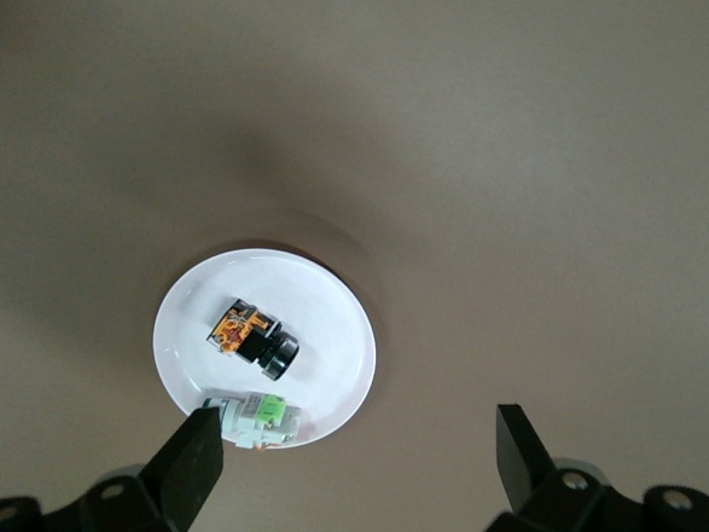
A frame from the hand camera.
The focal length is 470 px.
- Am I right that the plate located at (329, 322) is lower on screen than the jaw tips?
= No.
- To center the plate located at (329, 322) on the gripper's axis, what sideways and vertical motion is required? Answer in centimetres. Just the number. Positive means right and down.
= [-3.8, 3.3]
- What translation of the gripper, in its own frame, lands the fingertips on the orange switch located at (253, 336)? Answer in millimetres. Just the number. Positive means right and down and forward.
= [-95, 37, 202]
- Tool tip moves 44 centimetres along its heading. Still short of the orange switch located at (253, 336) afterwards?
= No.
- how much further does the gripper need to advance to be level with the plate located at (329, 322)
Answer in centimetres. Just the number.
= 22.9
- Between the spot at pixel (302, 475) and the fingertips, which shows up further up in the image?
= The fingertips.
